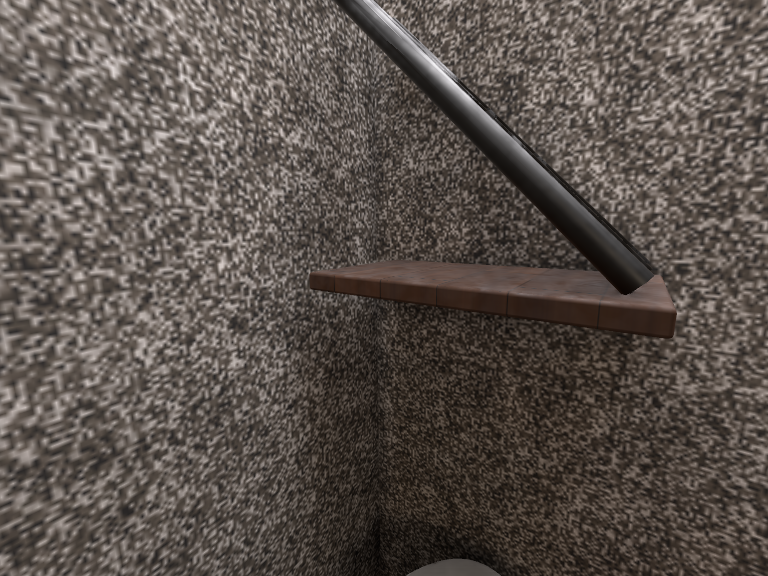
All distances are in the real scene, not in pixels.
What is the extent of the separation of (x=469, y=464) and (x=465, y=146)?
658 mm

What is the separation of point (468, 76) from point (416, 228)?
294 mm

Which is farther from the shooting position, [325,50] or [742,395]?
[325,50]

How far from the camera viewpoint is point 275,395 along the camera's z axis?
2.041ft

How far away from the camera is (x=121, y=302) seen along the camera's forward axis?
1.380ft

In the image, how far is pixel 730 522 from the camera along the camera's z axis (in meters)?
0.52

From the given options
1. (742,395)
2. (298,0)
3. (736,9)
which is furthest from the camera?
(298,0)

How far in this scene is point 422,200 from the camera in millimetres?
736

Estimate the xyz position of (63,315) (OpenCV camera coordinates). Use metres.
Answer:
(-0.344, 0.030, 0.379)

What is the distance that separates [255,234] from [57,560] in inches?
17.83

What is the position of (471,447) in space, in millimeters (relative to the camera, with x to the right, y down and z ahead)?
(187, 341, 754)

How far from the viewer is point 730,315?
48.7 centimetres

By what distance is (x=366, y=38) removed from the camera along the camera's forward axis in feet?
2.39

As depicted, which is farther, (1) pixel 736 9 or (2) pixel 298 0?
(2) pixel 298 0

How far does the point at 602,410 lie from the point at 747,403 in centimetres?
17.9

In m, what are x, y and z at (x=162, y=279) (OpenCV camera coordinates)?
(-0.286, -0.011, 0.455)

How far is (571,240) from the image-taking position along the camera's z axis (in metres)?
0.40

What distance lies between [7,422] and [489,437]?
0.72 meters

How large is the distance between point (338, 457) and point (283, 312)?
0.38 m

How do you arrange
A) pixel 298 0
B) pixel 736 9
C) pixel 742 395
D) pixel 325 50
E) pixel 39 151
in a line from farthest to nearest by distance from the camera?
pixel 325 50, pixel 298 0, pixel 742 395, pixel 736 9, pixel 39 151

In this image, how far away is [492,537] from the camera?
0.76m

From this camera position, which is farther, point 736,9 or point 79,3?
point 736,9

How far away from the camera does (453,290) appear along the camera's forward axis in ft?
1.45
